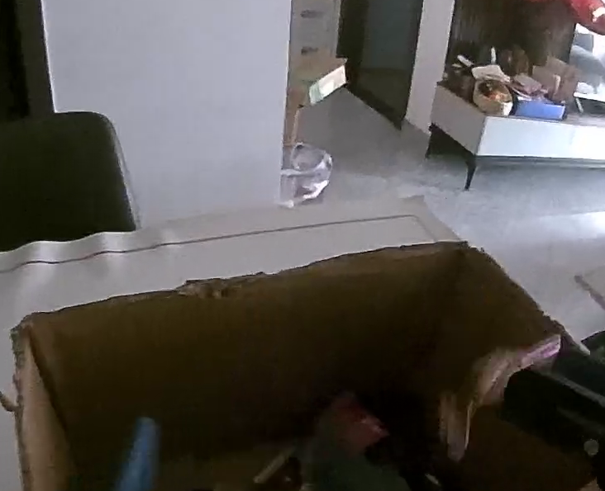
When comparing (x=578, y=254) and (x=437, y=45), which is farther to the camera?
(x=437, y=45)

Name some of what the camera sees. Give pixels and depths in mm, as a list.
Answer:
- open cardboard box [240, 332]: 236 mm

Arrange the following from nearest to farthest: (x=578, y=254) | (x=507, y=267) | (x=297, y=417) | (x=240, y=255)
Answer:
(x=297, y=417) → (x=240, y=255) → (x=507, y=267) → (x=578, y=254)

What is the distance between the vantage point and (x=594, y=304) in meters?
1.727

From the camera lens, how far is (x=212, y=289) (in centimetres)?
21.8

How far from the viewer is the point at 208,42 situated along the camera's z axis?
46.05 inches

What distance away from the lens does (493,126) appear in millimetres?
2097

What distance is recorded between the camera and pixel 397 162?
2.457 meters

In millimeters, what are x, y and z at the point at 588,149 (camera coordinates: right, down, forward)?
(1567, -550, 2430)

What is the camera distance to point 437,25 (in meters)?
2.306

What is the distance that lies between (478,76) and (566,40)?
2.248 feet

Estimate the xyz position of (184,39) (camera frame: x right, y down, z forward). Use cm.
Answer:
(-27.0, -50.7, 113.9)

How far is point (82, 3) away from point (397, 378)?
1077mm

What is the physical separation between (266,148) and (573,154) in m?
1.854

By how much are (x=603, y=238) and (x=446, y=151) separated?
2.961 ft

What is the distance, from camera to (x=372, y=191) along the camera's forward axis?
2.190m

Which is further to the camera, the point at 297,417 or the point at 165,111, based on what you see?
the point at 165,111

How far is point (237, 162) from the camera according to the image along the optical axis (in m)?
1.403
